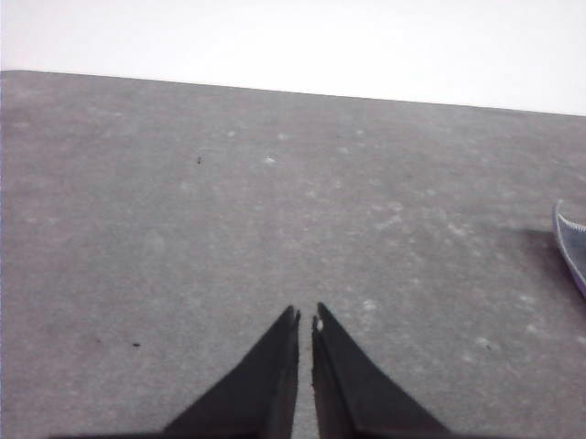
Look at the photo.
Prompt: Assess if the spot at pixel (393, 52) is at a larger distance from the camera than the cloth near (572, 241). (Y/N)
Response: Y

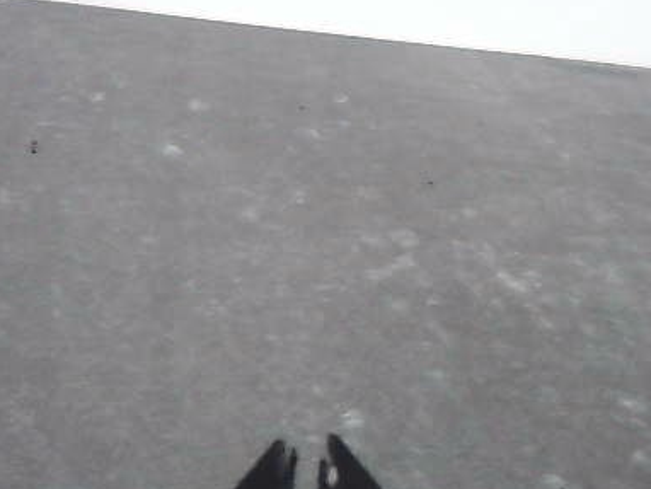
Prompt: Assess if the spot at pixel (445, 283) is at a larger distance from the camera than the spot at pixel (414, 462). (Y/N)
Response: Y

